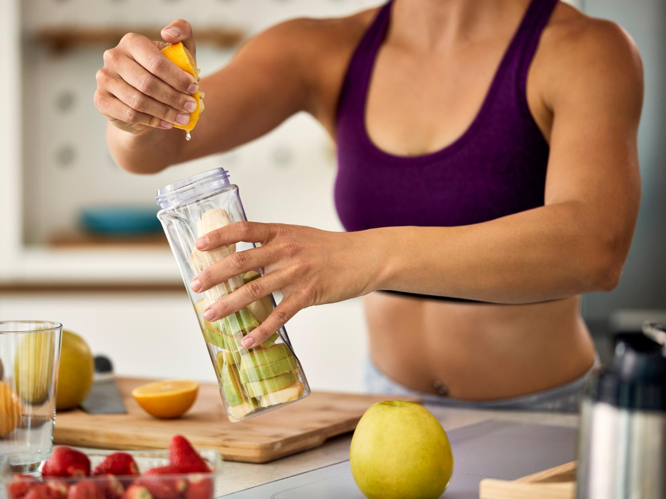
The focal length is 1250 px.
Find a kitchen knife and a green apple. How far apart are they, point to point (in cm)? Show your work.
Kitchen knife: pixel (103, 390), depth ≈ 132.2 cm
Green apple: pixel (73, 371), depth ≈ 122.7 cm
Offset in the image plane ≈ 3.4 cm
Depth offset = 132.2 - 122.7 = 9.5 cm
Distance = √(offset in the image plane² + depth offset²) = √(3.4² + 9.5²) = 10.1 cm
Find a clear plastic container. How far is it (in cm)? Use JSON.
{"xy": [224, 335], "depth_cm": 101.5}
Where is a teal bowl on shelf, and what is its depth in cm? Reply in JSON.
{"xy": [121, 220], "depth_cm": 263.7}
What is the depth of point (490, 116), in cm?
135.2
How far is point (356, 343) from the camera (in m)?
2.450
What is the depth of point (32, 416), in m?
1.017
